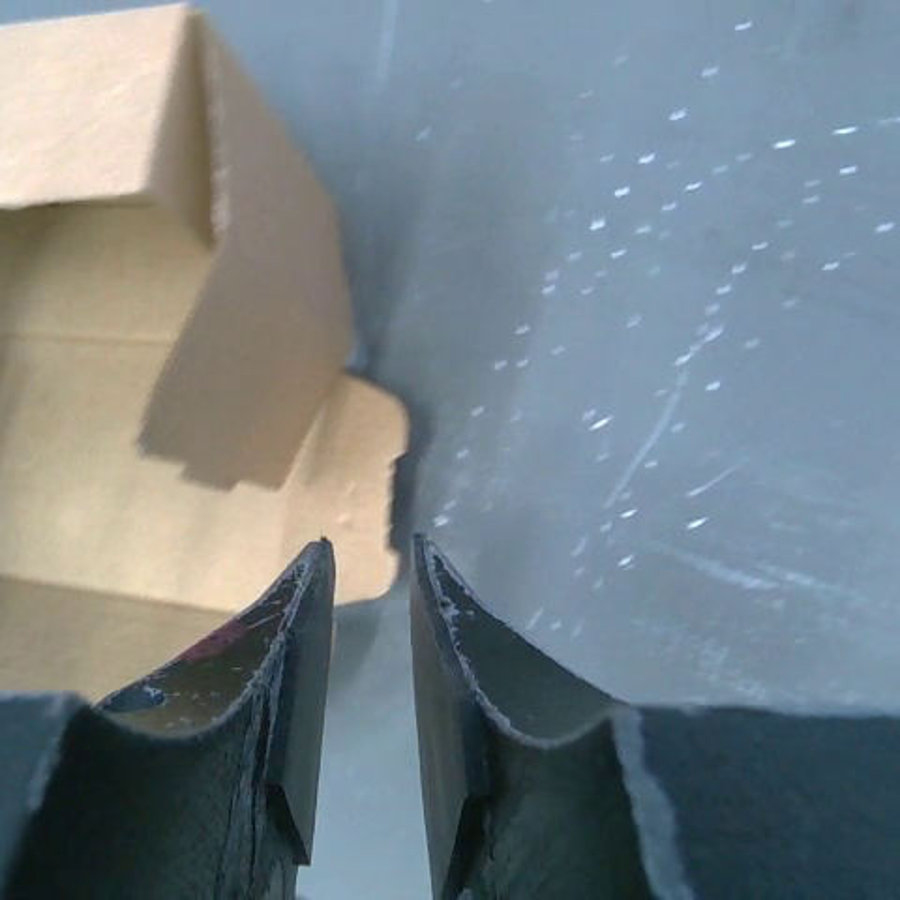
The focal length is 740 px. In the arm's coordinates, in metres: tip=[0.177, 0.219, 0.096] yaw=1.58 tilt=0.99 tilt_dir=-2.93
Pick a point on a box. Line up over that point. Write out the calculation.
Box: pixel (117, 422)
Spot straight below the gripper: (451, 543)
Offset right in the picture: about -0.121 m
Offset up in the picture: about 0.041 m
Picture right, in the arm's axes = (cos(yaw), sin(yaw)) = (cos(1.58), sin(1.58)) = (-0.009, 1.000)
Picture up, in the arm's axes = (-sin(yaw), cos(yaw)) = (-1.000, -0.009)
Move = offset right * picture right + offset up * picture up = -0.121 * (-0.009, 1.000) + 0.041 * (-1.000, -0.009) = (-0.040, -0.121) m
Target = tip + move = (0.177, 0.219) + (-0.040, -0.121) = (0.137, 0.098) m
Length of the move = sqrt((-0.040)^2 + (-0.121)^2) = 0.127 m
Lined up before moving (within 0.02 m)? 0.127 >= 0.02, so no
